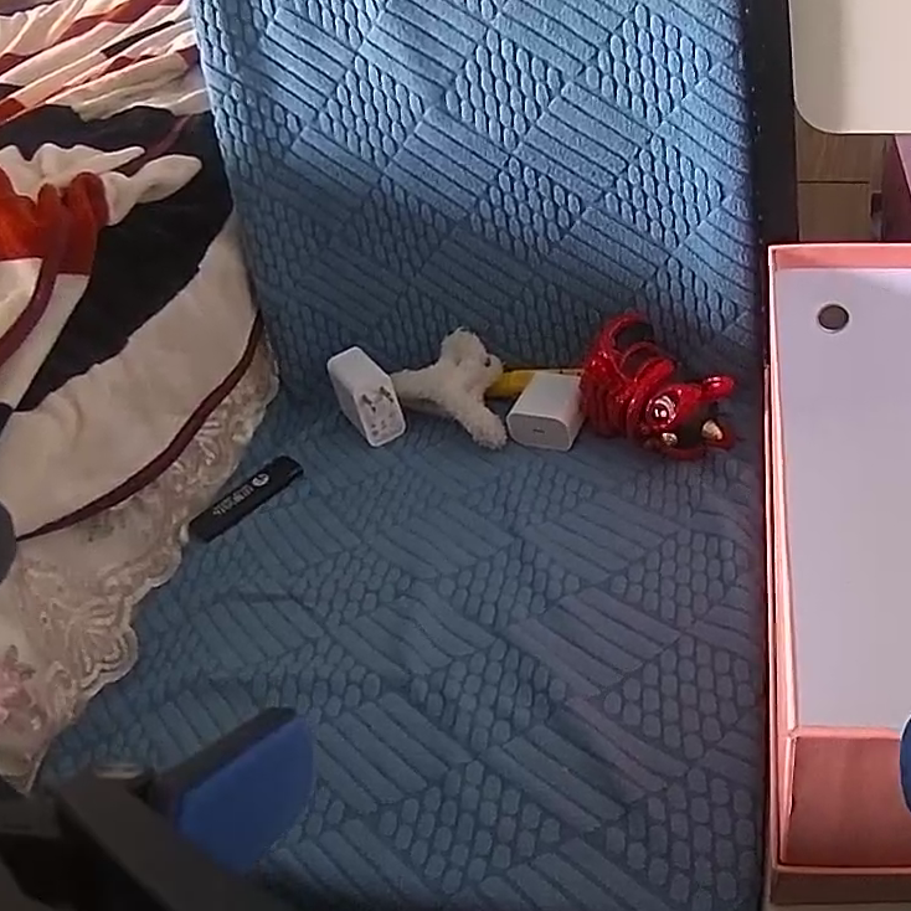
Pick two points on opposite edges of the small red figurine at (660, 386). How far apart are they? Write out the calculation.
Real span ≈ 8.2 cm
Endpoints: (583, 361), (716, 405)
Span in the image = sqrt((716 - 583)^2 + (405 - 361)^2) = 140 px
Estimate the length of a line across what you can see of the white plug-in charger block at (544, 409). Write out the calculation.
Real span ≈ 4.9 cm
Endpoints: (544, 371), (544, 448)
Span in the image = 448 - 371 = 77 px
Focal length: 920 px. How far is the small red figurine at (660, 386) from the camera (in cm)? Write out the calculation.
Depth = focal length * real span / span in the image = 920 * 8.2 / 140 = 53.9 cm
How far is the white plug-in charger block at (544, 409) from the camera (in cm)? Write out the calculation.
Depth = focal length * real span / span in the image = 920 * 4.9 / 77 = 58.5 cm
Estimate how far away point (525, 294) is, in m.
0.558
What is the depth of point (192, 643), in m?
0.476
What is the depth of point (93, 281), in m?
0.485
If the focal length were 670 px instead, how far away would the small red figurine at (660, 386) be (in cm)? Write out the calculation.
Depth = focal length * real span / span in the image = 670 * 8.2 / 140 = 39.2 cm
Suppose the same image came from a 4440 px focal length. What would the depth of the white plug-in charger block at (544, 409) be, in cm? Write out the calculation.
Depth = focal length * real span / span in the image = 4440 * 4.9 / 77 = 282.5 cm
